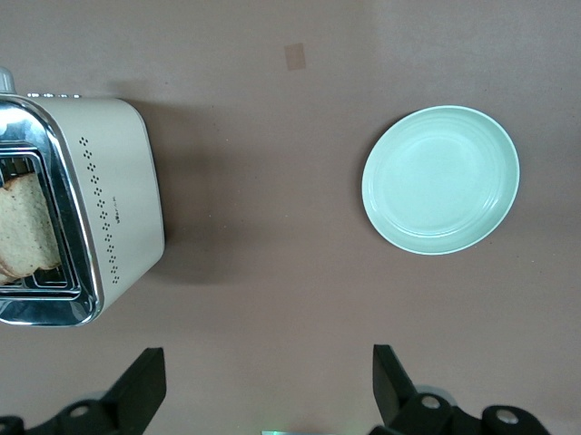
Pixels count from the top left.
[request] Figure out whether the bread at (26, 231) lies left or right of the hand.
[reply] left
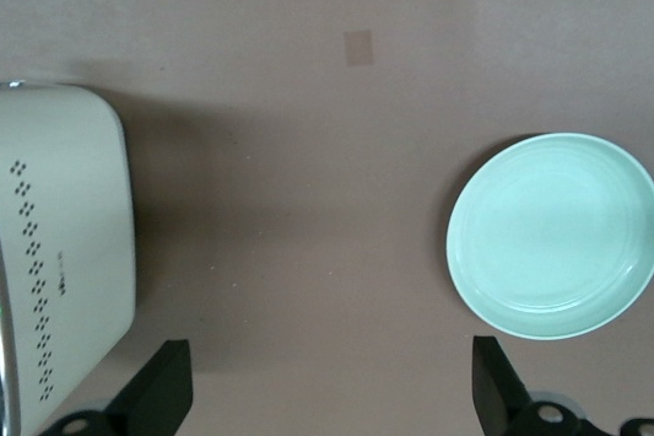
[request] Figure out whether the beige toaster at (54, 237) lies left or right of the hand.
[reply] left
